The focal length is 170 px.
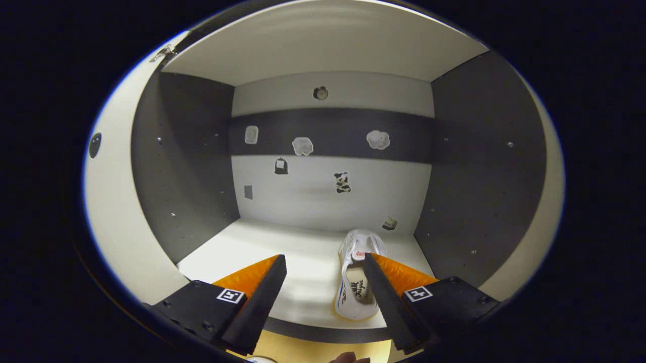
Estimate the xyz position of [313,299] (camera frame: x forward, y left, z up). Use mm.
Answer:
(190, 17, -200)

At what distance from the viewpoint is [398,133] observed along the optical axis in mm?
303

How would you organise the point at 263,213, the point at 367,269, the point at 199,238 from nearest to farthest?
the point at 367,269
the point at 199,238
the point at 263,213

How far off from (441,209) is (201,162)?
1.654 ft

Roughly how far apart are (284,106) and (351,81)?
168 millimetres

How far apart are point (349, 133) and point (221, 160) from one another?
12.53 inches

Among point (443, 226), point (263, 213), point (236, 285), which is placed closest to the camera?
point (236, 285)

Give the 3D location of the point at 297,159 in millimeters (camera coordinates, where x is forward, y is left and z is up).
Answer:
(362, 61, 67)

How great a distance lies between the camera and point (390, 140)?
1.021 ft

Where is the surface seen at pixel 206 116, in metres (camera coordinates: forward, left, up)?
(0.255, 0.262, 0.173)

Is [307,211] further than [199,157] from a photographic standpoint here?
Yes

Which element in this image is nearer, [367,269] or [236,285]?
[236,285]

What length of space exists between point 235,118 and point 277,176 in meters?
0.22

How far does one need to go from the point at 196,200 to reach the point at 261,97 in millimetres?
316

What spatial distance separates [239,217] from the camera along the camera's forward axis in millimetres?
440

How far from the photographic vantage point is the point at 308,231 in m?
0.40

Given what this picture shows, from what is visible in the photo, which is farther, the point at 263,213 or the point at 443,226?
the point at 263,213

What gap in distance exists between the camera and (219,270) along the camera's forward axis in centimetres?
21.8

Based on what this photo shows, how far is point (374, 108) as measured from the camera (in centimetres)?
29.8

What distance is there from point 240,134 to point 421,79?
0.47 m

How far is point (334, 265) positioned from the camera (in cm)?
27.4

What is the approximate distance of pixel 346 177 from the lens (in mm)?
354

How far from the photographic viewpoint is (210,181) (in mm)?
313
